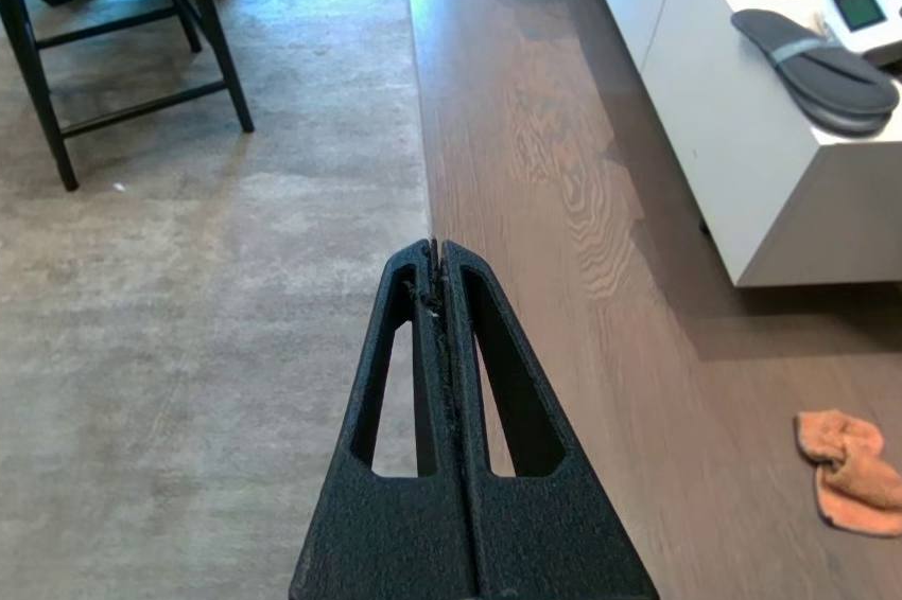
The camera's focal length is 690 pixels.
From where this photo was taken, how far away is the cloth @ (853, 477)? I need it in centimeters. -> About 98.3 cm.
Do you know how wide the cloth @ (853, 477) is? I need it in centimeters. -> roughly 10.6 cm
